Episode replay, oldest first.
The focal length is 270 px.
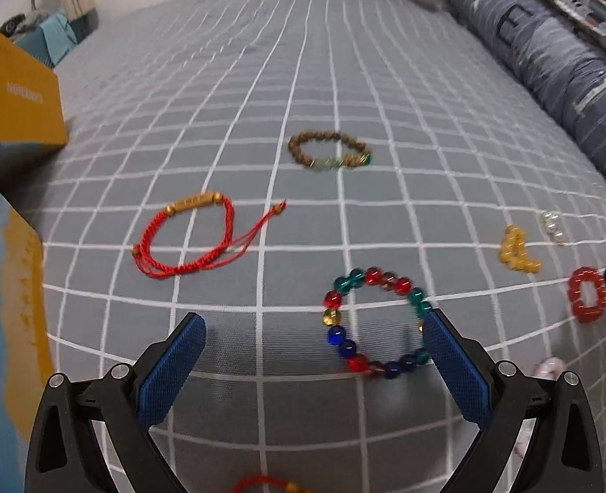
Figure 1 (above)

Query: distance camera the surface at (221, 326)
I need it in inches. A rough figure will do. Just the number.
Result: 5
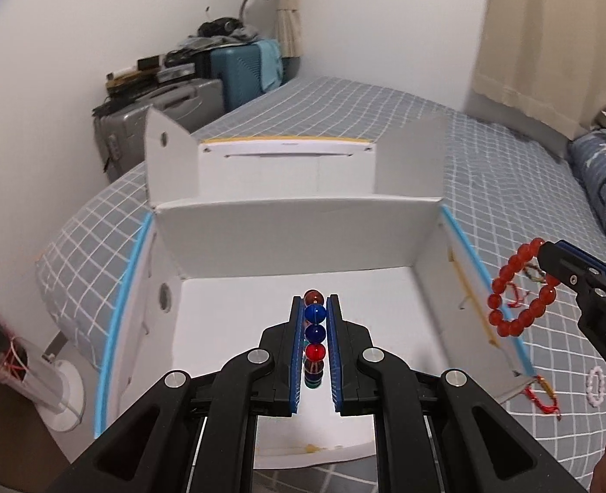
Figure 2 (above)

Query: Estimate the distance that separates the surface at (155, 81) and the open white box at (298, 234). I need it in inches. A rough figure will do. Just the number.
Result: 33
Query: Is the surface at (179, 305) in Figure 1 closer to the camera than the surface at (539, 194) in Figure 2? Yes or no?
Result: Yes
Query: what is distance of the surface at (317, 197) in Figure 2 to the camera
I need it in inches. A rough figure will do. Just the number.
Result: 11
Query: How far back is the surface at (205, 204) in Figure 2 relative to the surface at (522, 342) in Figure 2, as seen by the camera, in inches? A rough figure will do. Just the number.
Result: 4
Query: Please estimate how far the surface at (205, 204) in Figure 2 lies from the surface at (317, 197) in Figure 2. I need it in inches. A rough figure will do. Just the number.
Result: 5
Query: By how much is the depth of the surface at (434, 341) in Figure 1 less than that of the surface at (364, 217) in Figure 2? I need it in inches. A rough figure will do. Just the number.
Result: 8
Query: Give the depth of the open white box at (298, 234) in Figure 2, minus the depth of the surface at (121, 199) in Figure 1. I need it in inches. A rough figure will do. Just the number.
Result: 5
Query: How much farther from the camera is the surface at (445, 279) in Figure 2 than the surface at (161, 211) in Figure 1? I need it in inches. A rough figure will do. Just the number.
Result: 5
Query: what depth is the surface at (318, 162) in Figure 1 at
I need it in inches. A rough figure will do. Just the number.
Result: 8
